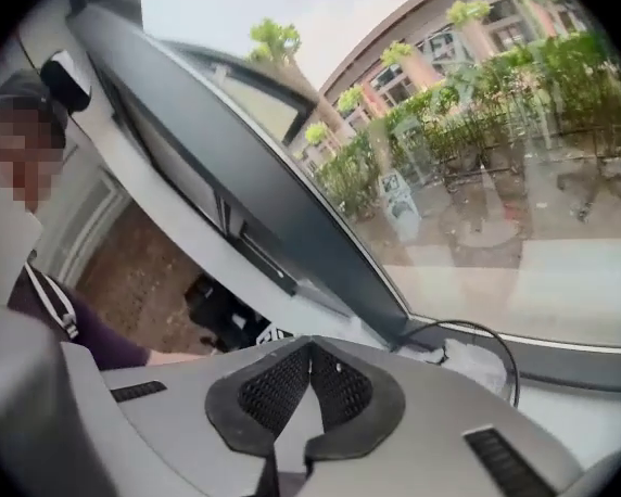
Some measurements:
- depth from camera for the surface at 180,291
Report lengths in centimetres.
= 152.3
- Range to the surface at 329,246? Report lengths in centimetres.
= 32.3
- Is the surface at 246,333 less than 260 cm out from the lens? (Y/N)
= Y
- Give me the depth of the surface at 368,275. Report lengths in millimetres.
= 373
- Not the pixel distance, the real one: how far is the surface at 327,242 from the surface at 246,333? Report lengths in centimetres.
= 137.6
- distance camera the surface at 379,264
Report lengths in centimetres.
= 39.0
